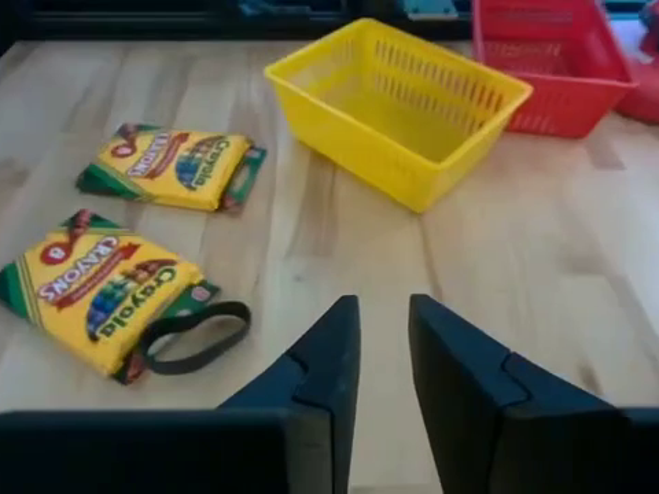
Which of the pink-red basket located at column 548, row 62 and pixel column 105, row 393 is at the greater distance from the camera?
the pink-red basket located at column 548, row 62

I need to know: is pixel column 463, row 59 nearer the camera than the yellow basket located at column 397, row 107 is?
yes

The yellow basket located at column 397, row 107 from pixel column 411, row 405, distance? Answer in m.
0.243 m

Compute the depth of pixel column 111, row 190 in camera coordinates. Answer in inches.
12.2 in

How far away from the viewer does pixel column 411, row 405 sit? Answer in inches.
8.6 in

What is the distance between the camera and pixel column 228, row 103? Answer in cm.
38.5 cm

